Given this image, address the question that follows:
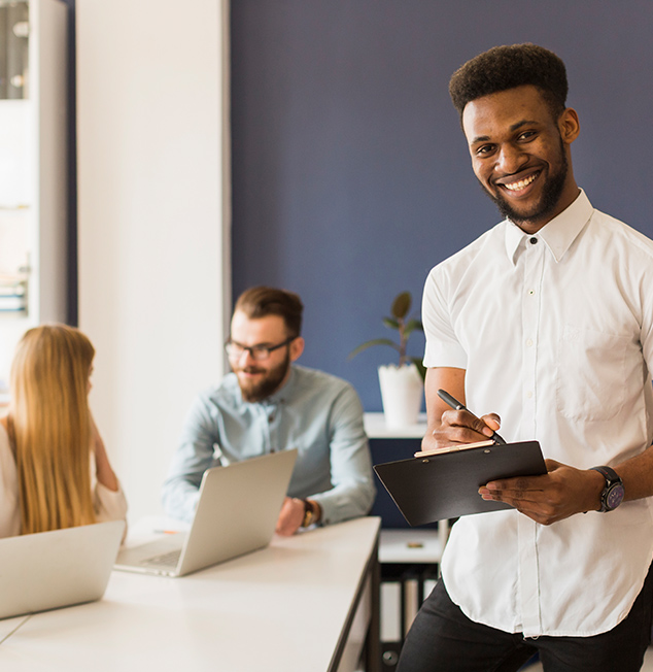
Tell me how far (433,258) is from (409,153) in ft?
1.53

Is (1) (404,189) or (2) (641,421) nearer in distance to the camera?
(2) (641,421)

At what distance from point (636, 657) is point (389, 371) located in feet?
5.84

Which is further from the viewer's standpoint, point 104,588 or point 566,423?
point 104,588

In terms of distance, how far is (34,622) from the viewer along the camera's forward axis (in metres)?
1.42

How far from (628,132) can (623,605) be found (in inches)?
96.2

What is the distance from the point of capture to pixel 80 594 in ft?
4.91

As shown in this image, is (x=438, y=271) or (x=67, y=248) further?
(x=67, y=248)

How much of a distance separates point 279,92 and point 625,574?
2672 mm

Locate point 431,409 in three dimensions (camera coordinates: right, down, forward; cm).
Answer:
(20, 14, 147)

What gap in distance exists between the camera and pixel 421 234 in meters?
3.33

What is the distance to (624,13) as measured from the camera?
317 centimetres

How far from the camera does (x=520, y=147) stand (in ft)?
4.16

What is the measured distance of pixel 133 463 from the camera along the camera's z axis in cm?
331

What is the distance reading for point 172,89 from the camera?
326 centimetres

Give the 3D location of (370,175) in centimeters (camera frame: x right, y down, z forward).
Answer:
(19, -70, 334)

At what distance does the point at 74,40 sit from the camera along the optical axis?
3.46m

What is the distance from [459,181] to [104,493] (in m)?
2.07

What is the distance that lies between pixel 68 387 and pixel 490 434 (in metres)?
1.07

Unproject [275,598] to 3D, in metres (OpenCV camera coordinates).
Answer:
(-0.10, 0.53, 1.56)

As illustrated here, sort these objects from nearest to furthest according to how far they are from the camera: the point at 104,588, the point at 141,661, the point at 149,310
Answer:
the point at 141,661 < the point at 104,588 < the point at 149,310

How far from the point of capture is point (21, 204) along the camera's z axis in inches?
130

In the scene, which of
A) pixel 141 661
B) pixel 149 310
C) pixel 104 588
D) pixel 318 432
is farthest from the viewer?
pixel 149 310
